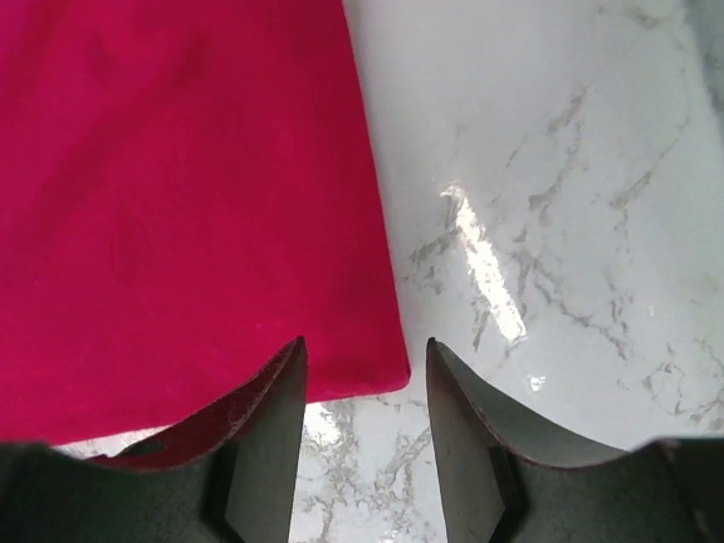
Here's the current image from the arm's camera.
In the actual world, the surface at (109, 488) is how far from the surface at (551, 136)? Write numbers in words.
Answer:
One hundred fifty-three millimetres.
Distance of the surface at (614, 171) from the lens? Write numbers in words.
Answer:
One hundred fifty-seven millimetres.
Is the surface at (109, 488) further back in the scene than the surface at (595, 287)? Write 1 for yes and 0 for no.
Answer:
0
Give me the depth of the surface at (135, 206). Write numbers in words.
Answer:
One hundred sixty-five millimetres.
